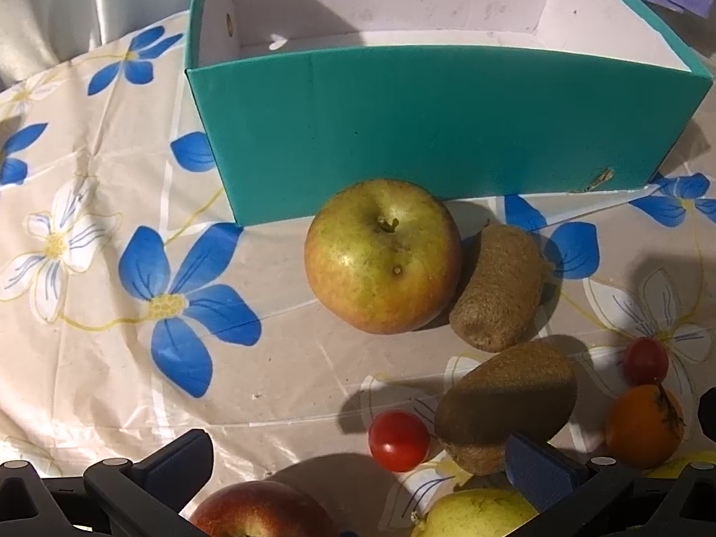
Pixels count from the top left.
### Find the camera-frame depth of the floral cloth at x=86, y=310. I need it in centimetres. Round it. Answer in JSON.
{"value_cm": 23}

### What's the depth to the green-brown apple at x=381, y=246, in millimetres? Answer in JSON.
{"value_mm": 181}

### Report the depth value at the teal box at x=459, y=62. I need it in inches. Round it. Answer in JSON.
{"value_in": 7}

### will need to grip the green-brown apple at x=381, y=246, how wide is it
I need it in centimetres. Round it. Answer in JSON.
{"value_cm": 7}

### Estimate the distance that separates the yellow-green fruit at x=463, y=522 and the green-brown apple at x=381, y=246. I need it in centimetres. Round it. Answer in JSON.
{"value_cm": 11}

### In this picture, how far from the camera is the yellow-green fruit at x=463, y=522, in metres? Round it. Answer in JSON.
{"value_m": 0.15}

